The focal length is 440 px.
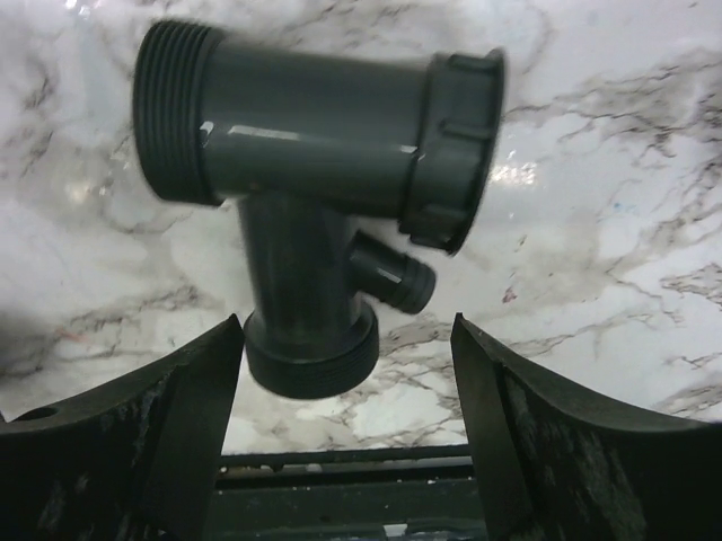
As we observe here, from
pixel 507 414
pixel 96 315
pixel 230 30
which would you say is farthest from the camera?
pixel 96 315

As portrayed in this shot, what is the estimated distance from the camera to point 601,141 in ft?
0.619

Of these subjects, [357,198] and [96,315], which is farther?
[96,315]

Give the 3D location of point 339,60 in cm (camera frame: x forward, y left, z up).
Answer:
(13.1, 0.7, 6.3)

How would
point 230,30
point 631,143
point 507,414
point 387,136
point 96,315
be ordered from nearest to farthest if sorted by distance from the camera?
1. point 507,414
2. point 387,136
3. point 230,30
4. point 631,143
5. point 96,315

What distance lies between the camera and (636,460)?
0.050m

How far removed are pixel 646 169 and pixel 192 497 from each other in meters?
0.216

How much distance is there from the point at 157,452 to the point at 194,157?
78 millimetres

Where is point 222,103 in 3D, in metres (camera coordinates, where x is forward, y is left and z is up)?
(0.121, 0.039, 0.047)

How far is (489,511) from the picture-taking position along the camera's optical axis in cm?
10.9

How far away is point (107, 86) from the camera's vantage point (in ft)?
0.544

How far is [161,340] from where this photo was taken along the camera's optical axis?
0.733 feet

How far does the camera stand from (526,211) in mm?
202

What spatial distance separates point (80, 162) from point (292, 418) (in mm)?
168

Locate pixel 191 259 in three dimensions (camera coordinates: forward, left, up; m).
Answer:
(0.203, 0.079, 0.006)

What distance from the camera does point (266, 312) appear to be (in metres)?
0.160

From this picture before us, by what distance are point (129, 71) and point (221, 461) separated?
0.219m

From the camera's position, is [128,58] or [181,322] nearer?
[128,58]

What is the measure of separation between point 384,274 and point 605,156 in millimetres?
114

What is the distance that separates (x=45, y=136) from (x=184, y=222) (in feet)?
0.198

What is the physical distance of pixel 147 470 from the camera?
0.279ft

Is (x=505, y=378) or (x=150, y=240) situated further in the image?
(x=150, y=240)

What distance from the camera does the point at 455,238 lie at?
0.467 ft
